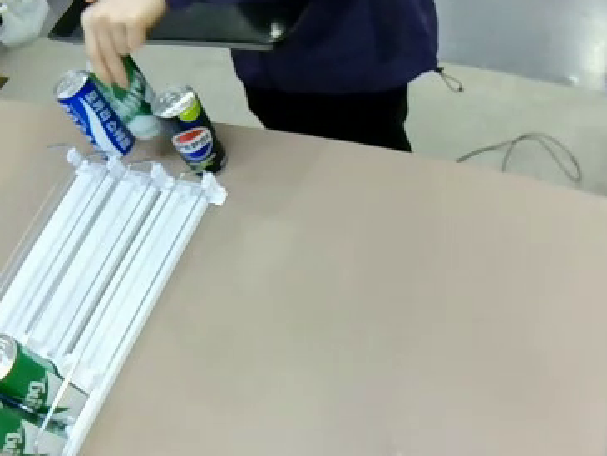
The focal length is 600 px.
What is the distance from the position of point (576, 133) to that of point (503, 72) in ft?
1.106

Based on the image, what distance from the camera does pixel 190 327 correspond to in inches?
24.67

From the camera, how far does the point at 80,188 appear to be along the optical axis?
770 mm

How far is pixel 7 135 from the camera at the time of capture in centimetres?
89.3

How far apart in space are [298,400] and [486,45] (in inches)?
68.94

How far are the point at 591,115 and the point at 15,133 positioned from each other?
1.612 meters

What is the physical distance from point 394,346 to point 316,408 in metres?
0.094

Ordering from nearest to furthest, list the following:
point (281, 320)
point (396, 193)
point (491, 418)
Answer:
point (491, 418), point (281, 320), point (396, 193)

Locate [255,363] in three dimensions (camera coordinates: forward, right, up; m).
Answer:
(0.589, -0.047, -0.134)

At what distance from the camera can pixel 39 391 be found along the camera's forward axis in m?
0.525

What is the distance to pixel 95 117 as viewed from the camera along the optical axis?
28.57 inches

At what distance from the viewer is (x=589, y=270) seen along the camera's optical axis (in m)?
0.562

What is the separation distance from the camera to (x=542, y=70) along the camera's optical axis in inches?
73.86

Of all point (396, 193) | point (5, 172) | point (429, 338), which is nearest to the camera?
point (429, 338)

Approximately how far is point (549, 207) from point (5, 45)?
2.843 m

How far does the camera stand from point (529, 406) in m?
0.506

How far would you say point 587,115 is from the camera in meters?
1.741

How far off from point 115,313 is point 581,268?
0.500m

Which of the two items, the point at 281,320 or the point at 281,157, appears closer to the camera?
the point at 281,320

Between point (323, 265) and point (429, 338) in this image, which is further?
point (323, 265)

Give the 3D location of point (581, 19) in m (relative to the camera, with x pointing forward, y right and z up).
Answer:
(1.969, 1.018, 0.767)

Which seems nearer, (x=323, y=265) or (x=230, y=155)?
(x=323, y=265)

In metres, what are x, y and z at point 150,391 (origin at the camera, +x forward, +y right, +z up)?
(0.596, -0.156, -0.168)
